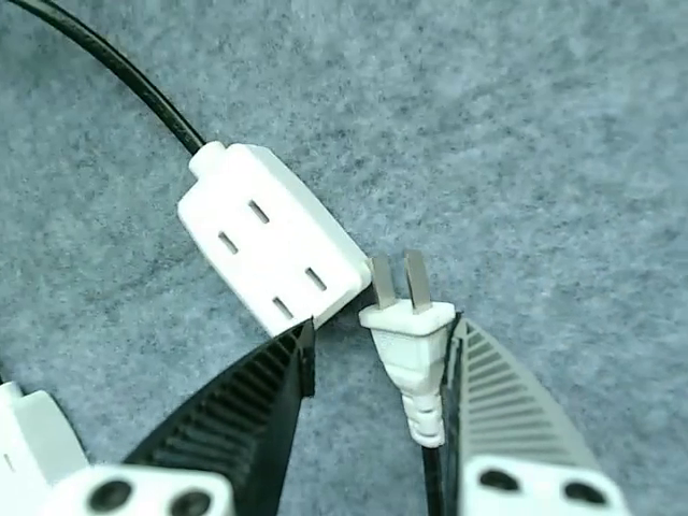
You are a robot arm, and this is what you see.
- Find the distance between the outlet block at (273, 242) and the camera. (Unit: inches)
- 4.9in.
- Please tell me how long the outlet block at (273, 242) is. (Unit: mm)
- 57mm.
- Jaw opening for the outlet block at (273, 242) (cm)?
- 3.3cm.
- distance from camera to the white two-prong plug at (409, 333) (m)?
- 0.117m.
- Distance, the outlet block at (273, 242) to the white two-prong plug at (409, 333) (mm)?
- 41mm.
